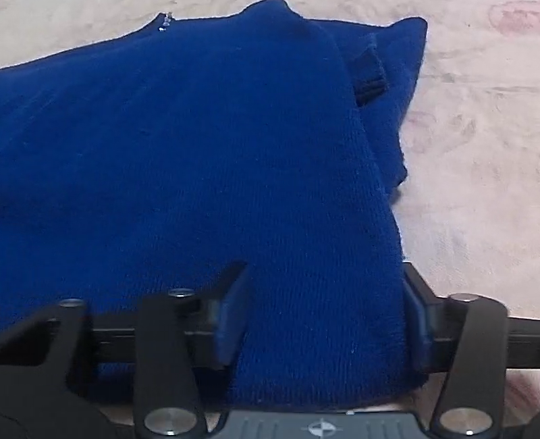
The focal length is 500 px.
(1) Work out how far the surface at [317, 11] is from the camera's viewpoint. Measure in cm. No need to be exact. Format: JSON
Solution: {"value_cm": 33}
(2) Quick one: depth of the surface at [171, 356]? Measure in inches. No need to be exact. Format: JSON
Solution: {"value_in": 3}
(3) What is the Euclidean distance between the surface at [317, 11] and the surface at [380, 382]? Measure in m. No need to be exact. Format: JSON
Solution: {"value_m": 0.28}
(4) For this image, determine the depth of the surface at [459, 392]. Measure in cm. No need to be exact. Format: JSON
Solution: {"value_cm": 7}
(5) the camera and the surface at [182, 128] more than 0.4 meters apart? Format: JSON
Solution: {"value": false}
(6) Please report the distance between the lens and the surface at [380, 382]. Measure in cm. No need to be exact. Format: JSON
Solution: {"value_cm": 12}
